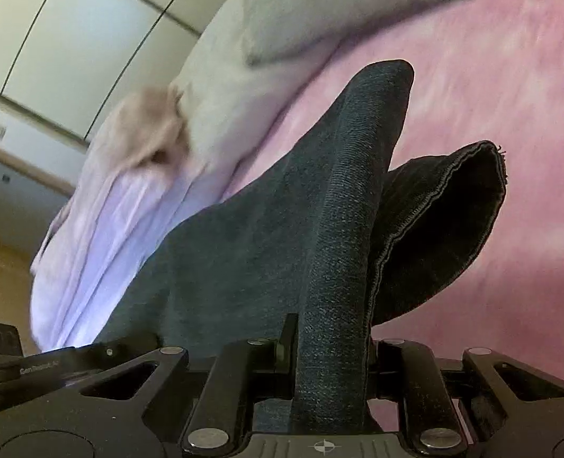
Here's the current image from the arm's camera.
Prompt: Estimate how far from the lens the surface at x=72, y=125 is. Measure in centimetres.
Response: Relative to the camera, the surface at x=72, y=125 sits at a depth of 205.7 cm.

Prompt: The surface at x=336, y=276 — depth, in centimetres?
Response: From the viewpoint of this photo, the surface at x=336, y=276 is 8.9 cm away.

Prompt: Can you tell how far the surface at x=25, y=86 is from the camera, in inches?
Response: The surface at x=25, y=86 lies at roughly 72.2 in from the camera.

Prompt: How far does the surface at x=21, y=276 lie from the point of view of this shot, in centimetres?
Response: The camera sees the surface at x=21, y=276 at a depth of 256.8 cm.

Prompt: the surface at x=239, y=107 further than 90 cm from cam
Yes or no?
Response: no

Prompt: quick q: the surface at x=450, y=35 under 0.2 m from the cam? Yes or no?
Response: no

